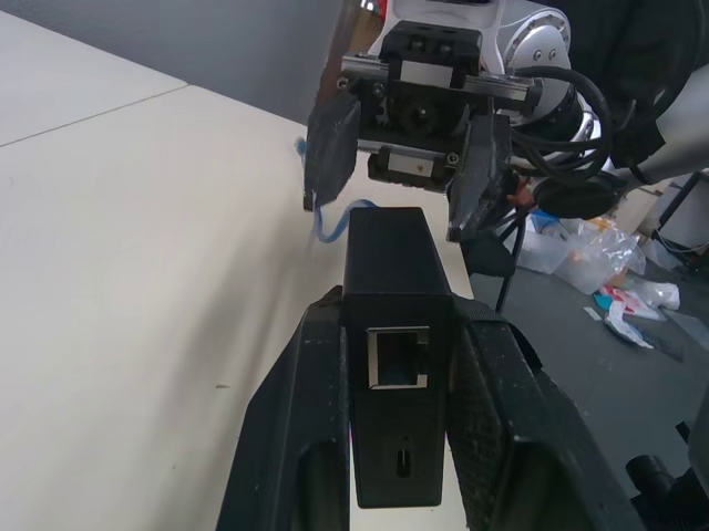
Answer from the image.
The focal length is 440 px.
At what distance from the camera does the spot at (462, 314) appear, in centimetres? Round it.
8
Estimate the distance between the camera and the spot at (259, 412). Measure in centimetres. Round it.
7
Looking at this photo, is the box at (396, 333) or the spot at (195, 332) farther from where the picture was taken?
spot at (195, 332)
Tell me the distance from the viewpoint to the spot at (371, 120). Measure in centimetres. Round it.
17
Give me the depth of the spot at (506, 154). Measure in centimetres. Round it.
13
